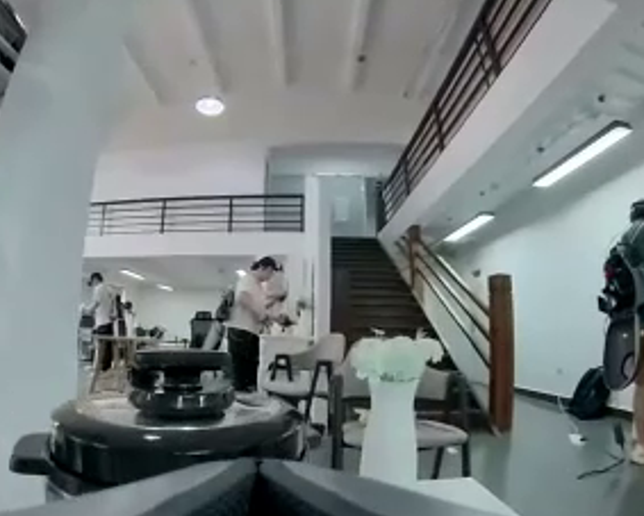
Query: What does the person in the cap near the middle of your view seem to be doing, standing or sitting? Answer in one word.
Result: Standing
Query: what's the real distance the vase at column 392, row 410 to pixel column 23, row 244
Result: 0.86 metres
Query: Pixel column 474, row 80 — depth?
Result: 3.26 metres
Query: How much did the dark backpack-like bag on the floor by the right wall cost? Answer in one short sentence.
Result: I can't tell its price from the photo.
Query: Estimate the depth separation of pixel column 526, row 192 relative to pixel column 42, row 14.
Result: 3.27 metres
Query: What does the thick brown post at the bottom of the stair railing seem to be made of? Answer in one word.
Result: Wood
Query: Range to the vase at column 392, row 410?
Result: 0.51 metres
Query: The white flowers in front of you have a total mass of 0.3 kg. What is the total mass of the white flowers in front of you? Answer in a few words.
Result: 0.3 kg
